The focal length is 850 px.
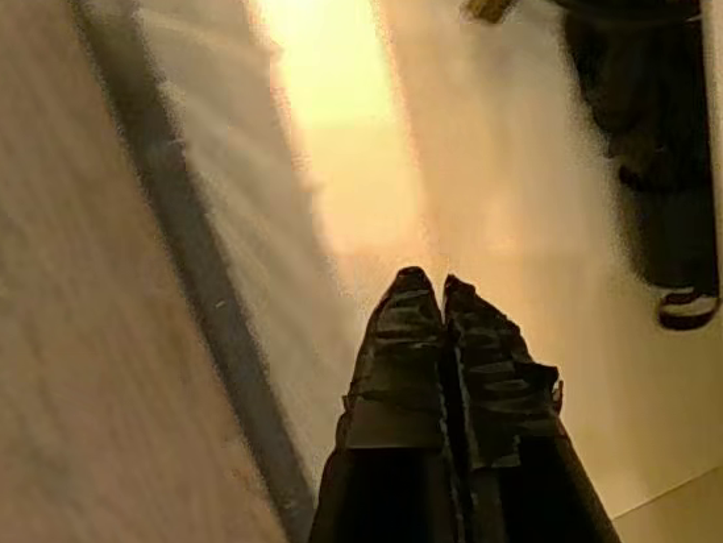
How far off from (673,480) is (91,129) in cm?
38.0

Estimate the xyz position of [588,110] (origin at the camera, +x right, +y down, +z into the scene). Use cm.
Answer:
(7.2, -5.1, 27.5)

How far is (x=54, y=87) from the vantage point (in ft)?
1.660

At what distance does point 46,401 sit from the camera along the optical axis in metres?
0.555

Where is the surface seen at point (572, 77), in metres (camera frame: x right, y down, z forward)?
(0.066, -0.060, 0.273)

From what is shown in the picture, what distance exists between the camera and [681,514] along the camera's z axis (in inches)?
13.80

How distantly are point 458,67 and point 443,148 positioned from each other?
2.4cm

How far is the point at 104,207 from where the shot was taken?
53.5 cm

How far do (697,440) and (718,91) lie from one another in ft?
0.723

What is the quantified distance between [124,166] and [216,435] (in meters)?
0.204

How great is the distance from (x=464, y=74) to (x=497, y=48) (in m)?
0.013

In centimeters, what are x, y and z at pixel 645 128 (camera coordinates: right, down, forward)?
(8.5, -4.2, 25.8)

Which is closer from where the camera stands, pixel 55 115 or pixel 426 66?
pixel 426 66

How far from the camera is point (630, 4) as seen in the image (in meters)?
0.230

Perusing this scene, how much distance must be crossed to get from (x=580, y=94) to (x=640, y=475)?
0.556 feet

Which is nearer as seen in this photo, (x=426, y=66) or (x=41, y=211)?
(x=426, y=66)

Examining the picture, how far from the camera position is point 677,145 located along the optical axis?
26.0 centimetres

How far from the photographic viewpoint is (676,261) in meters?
0.281

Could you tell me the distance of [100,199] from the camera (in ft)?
1.746

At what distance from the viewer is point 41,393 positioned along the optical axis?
553 mm
